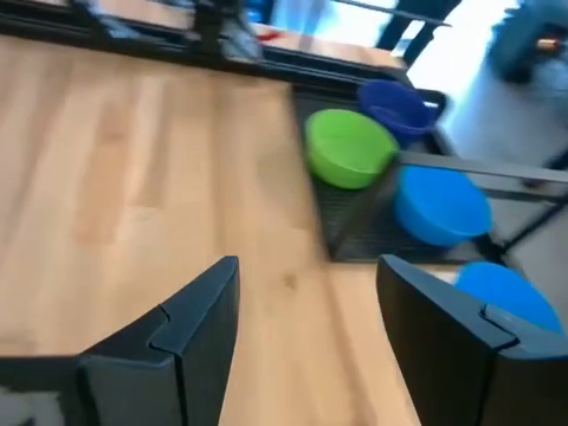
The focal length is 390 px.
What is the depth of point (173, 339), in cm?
6.2
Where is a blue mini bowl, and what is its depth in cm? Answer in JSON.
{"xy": [392, 104], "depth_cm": 62.0}
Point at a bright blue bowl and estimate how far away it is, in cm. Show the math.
Pixel: (441, 202)
Edge pixels: (396, 202), (490, 213)
Size in pixels = sqrt((490 - 396)^2 + (213 - 202)^2) = 95 px
Physical size ≈ 11.7 cm
Depth = focal length * physical size / size in pixels = 390 * 11.7 / 95 = 48.0 cm
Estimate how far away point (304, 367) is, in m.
0.339
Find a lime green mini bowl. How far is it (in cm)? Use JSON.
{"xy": [352, 147], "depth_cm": 53.7}
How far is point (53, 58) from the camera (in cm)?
51.6
